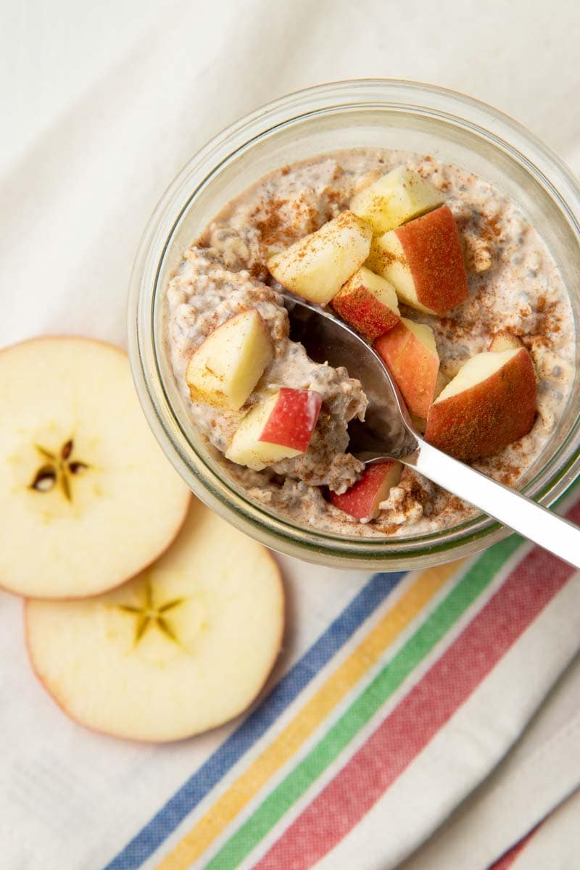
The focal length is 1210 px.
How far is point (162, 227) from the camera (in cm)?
28.8
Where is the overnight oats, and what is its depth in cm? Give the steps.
Position in the image: (400, 301)
Endpoints: (167, 347), (570, 322)
Span in pixels = sqrt((570 - 167)**2 + (347 - 322)**2) = 404 px
Physical span ~ 9.1 cm
Distance = focal length * physical span / span in pixels = 1210 * 9.1 / 404 = 27.3 cm
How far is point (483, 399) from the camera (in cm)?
26.2
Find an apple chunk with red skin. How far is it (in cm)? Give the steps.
Position in the image: (484, 405)
Endpoints: (440, 449), (531, 359)
Span in pixels = sqrt((531 - 440)**2 + (449 - 359)**2) = 128 px
Physical span ~ 2.8 cm
Distance = focal length * physical span / span in pixels = 1210 * 2.8 / 128 = 26.5 cm
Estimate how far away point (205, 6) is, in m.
0.329
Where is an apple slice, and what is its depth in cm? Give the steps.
Position in the image: (165, 639)
Endpoints: (52, 696), (280, 579)
Span in pixels = sqrt((280 - 52)**2 + (696 - 579)**2) = 256 px
Physical span ~ 7.0 cm
Distance = focal length * physical span / span in pixels = 1210 * 7.0 / 256 = 33.1 cm
